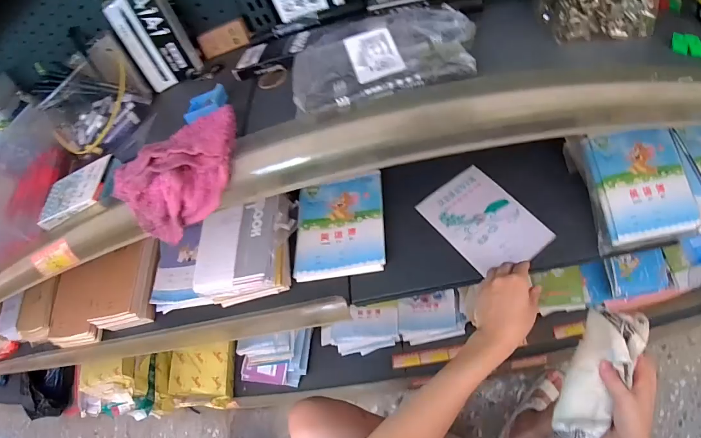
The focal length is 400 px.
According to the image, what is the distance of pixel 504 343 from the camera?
40.5 cm

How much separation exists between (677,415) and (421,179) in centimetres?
101.5

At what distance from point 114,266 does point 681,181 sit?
1047 mm

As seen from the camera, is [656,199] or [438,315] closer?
[656,199]

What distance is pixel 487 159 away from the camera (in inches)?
26.01

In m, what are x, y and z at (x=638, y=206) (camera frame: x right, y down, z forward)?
(0.421, -0.037, 0.475)

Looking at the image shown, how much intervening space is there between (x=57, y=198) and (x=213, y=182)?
0.270 meters

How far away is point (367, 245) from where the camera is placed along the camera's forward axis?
2.024ft

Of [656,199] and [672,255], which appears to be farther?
[672,255]

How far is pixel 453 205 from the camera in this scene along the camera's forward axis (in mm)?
621

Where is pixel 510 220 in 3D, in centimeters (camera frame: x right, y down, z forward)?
(24.3, -0.3, 57.4)

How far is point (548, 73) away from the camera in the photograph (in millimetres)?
275

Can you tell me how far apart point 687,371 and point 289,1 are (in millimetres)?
1321

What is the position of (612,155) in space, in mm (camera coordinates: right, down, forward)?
(405, -118, 522)

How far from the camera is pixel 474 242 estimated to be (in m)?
0.573

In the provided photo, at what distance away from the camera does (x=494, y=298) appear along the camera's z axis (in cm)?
43.3

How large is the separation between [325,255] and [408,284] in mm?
140

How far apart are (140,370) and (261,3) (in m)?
0.936

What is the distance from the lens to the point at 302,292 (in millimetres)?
622

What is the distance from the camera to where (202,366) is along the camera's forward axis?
1.023 metres
